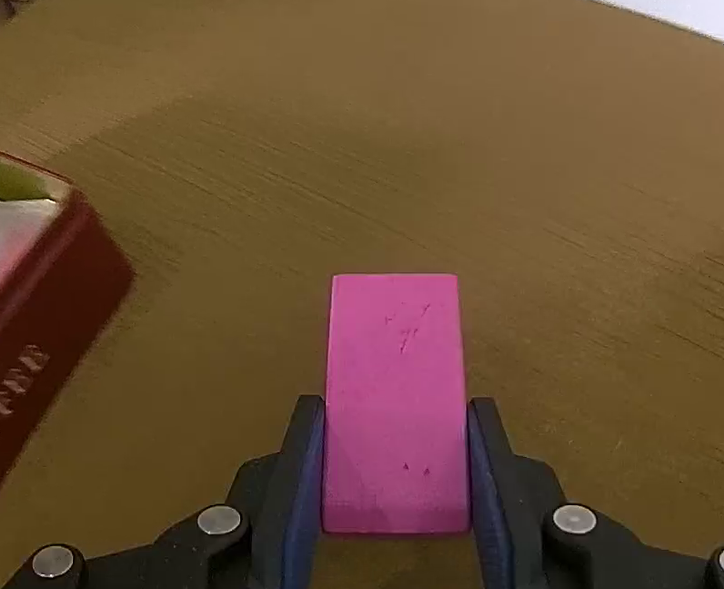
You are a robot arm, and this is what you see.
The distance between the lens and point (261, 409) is 17.5cm.
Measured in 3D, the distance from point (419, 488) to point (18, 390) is 14.7cm.
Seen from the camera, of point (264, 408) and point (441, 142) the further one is point (441, 142).
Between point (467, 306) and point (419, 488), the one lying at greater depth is point (467, 306).
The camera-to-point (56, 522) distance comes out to 16.1cm.
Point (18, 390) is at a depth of 17.0cm.
